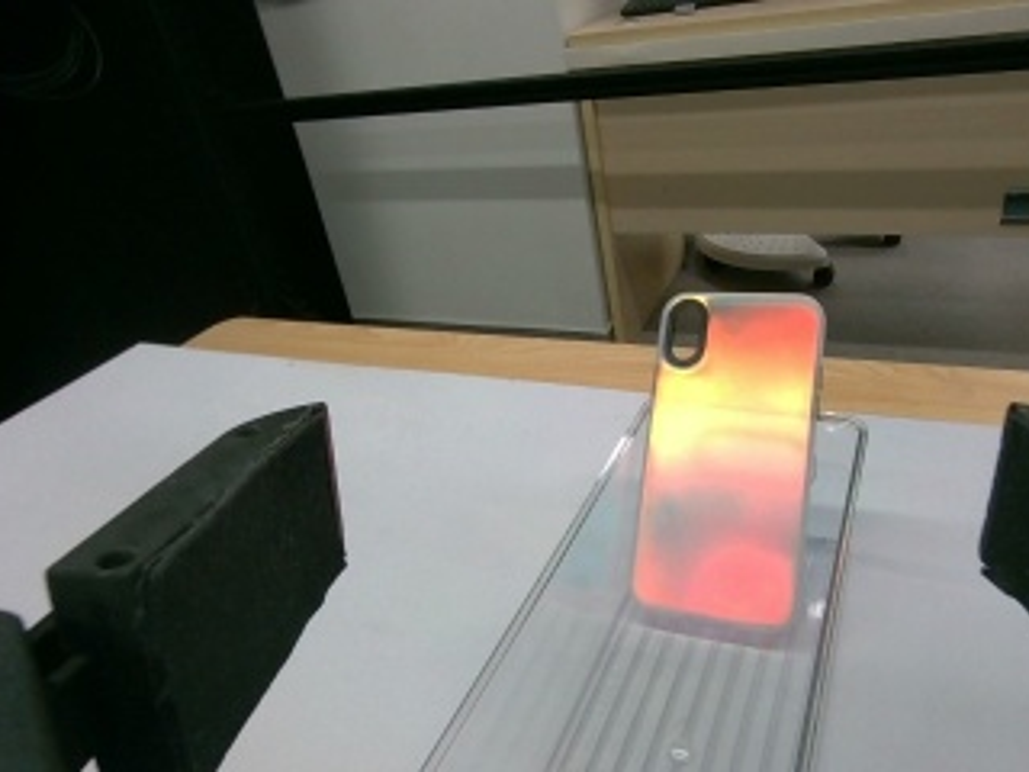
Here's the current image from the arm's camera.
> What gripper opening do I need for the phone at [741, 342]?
I'd say 7.0 centimetres.
